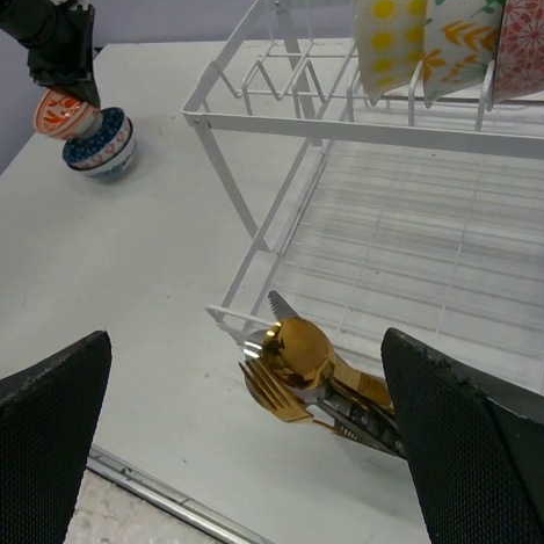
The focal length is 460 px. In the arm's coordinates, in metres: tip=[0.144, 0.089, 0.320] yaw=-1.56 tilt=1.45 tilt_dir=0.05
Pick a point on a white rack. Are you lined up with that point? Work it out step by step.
White rack: pixel (430, 222)
Going straight down, the gripper lands at: (363, 475)
Offset right in the image ≈ 0.108 m
Offset up in the image ≈ 0.258 m
Image right, in the arm's axes = (cos(yaw), sin(yaw)) = (cos(-1.56), sin(-1.56)) = (0.011, -1.000)
Image up, in the arm's axes = (-sin(yaw), cos(yaw)) = (1.000, 0.011)
Move = offset right · image right + offset up · image up = 0.108 · (0.011, -1.000) + 0.258 · (1.000, 0.011) = (0.259, -0.105) m
Target = tip + move = (0.144, 0.089) + (0.259, -0.105) = (0.403, -0.016) m
Distance to move = √(0.259² + (-0.105)²) = 0.279 m
Lined up (within 0.02 m)? 0.279 ≥ 0.02, so no
